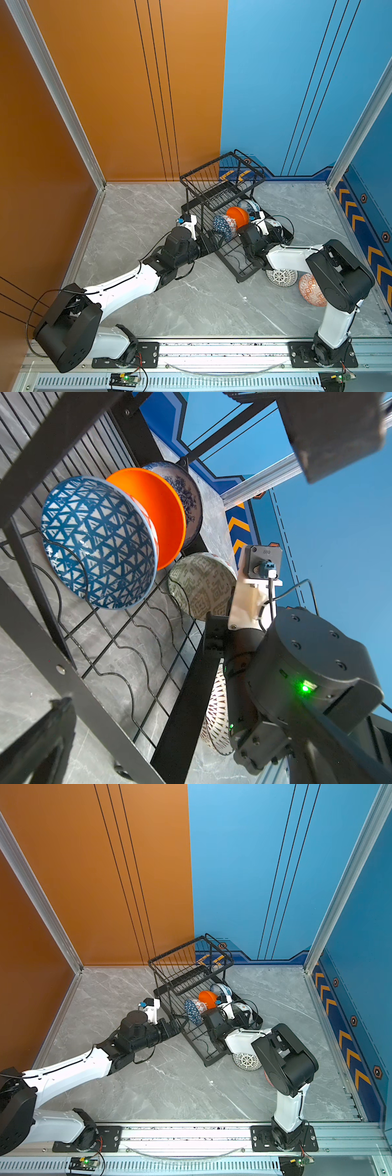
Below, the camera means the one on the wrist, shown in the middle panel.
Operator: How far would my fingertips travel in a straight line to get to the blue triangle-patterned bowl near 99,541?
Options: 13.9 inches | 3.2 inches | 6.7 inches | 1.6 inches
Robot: 6.7 inches
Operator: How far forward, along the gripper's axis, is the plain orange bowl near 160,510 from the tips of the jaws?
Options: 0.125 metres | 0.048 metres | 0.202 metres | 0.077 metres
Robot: 0.202 metres
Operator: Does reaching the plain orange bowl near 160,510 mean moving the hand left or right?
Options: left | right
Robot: left
